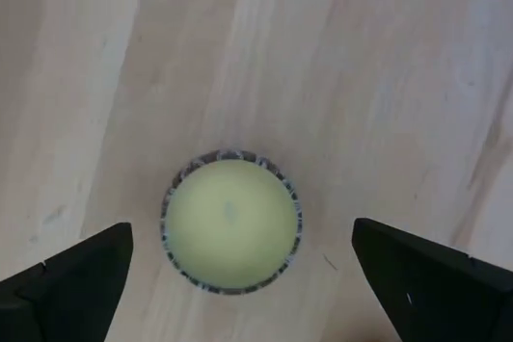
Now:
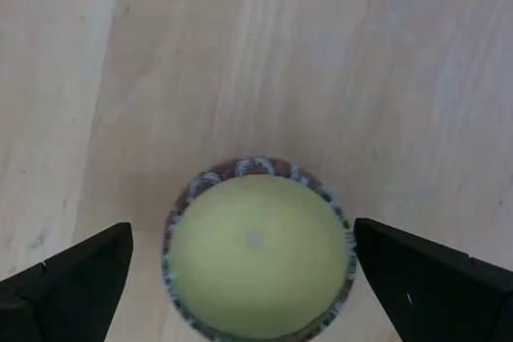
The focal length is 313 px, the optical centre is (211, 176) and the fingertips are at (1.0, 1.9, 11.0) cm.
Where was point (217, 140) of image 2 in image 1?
[203, 136]
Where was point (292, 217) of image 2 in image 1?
[253, 190]
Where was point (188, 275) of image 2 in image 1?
[179, 235]
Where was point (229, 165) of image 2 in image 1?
[212, 154]
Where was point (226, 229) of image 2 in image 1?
[205, 199]
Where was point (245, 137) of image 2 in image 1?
[224, 134]
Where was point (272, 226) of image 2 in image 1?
[243, 198]
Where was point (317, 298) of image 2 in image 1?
[275, 253]
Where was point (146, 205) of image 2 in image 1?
[144, 188]
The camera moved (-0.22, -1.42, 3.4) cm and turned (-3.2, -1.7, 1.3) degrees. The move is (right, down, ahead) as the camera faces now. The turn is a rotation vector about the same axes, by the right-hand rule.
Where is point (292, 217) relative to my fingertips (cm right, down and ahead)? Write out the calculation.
Match in image 1: (253, 190)
Lens distortion: small
With the camera's turn undone = (253, 190) rotated by (3.2, 1.7, -1.3) degrees = (263, 171)
Disparity in y = 171 − 217 = -46 px
Pixels from centre = 171 − 176 = -5 px
Depth = (focal length × move down − pixels from centre × move ahead) ÷ disparity = (313 × (-1.42) − (-5) × 3.4) ÷ (-46) = (-444.46 − (-17)) ÷ (-46) = -427.46 ÷ (-46) = 9.3 cm
Right of the camera = (x − centre x) × depth ÷ focal length = (292 − 211) × 9.3 ÷ 313 = 2.4 cm
Down from the camera = (y − centre y) × depth ÷ focal length = (217 − 176) × 9.3 ÷ 313 = 1.2 cm
Offset = (right, down, depth) − fingertips = (2.4, 1.2, 9.3) − (1.0, 1.9, 11.0) = (1.4, -0.7, -1.7) cm
Between the fingers? maybe
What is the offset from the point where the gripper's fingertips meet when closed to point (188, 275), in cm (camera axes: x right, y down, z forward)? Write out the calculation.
Match in image 1: (179, 235)
Lens distortion: small
With the camera's turn undone = (179, 235) rotated by (3.2, 1.7, -1.3) degrees = (190, 218)
Disparity in y = 218 − 275 = -57 px
Pixels from centre = 218 − 176 = 42 px
Depth = (focal length × move down − pixels from centre × move ahead) ÷ disparity = (313 × (-1.42) − 42 × 3.4) ÷ (-57) = (-444.46 − 142.8) ÷ (-57) = -587.26 ÷ (-57) = 10.3 cm
Right of the camera = (x − centre x) × depth ÷ focal length = (188 − 211) × 10.3 ÷ 313 = -0.8 cm
Down from the camera = (y − centre y) × depth ÷ focal length = (275 − 176) × 10.3 ÷ 313 = 3.3 cm
Offset = (right, down, depth) − fingertips = (-0.8, 3.3, 10.3) − (1.0, 1.9, 11.0) = (-1.8, 1.4, -0.7) cm
Between the fingers? maybe
